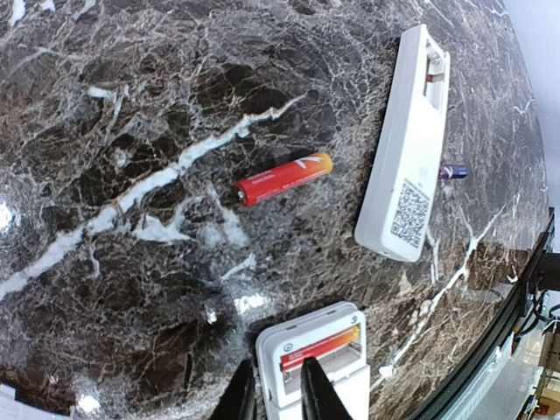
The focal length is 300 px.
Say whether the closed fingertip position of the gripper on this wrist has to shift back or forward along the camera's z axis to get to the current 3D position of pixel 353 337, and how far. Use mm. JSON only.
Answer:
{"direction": "forward", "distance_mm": 38}

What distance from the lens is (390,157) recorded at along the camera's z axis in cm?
13.9

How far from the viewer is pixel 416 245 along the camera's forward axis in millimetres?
140

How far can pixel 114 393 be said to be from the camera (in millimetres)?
92

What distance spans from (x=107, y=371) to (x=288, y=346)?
0.073 metres

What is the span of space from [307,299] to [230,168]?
68mm

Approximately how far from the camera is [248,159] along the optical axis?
119mm

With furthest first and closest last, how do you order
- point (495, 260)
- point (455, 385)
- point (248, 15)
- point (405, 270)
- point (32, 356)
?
point (495, 260) → point (455, 385) → point (405, 270) → point (248, 15) → point (32, 356)

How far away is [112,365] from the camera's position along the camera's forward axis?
93 mm

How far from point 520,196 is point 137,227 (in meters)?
0.415

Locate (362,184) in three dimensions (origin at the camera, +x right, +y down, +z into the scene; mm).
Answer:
(46, -14, 149)

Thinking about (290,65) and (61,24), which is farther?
(290,65)

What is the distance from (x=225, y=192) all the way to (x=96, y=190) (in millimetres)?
48

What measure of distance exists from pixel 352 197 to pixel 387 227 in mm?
25

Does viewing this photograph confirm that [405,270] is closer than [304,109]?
No

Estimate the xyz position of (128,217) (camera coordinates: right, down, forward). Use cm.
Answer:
(-5.1, 0.2, 9.7)

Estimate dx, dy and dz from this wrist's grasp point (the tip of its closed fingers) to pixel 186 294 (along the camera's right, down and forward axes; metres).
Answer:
(-0.035, -0.023, 0.015)

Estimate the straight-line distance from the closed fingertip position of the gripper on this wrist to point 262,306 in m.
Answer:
0.034

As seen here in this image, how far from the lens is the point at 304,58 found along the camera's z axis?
132 millimetres

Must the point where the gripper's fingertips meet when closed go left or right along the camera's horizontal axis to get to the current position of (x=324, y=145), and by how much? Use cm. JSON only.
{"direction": "right", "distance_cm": 2.2}

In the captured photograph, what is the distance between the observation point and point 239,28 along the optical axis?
11.5cm

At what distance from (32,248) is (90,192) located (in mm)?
29

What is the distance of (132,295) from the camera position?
9.8cm

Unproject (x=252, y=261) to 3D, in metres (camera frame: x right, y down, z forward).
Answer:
(-0.008, 0.020, 0.121)

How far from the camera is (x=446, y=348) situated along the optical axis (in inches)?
8.05

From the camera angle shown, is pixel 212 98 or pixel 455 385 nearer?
pixel 212 98

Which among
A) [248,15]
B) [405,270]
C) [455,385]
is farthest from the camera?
[455,385]
